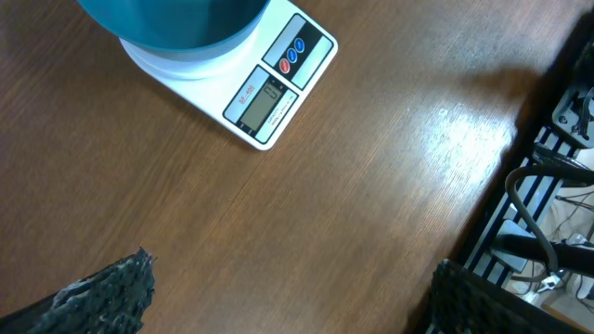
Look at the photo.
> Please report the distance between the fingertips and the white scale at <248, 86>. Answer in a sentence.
Distance from the claw tips to the white scale at <248, 86> is estimated at 25.9 cm.
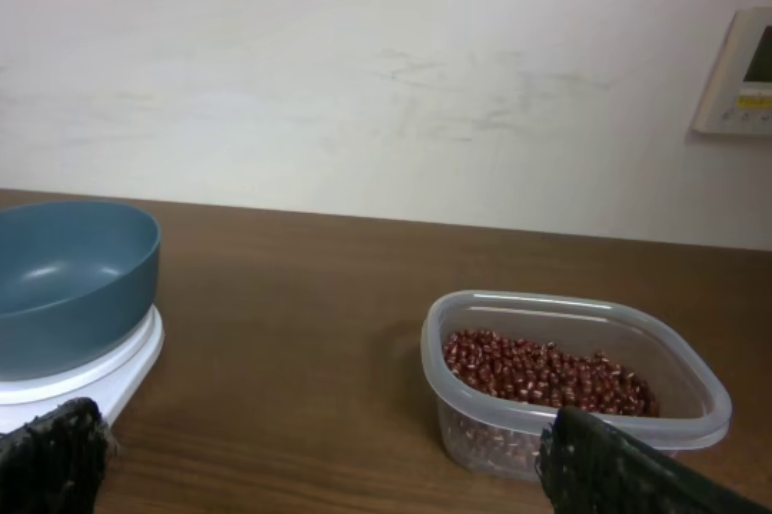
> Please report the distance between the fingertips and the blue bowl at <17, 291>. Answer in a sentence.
Distance from the claw tips to the blue bowl at <17, 291> is estimated at 37.2 cm.
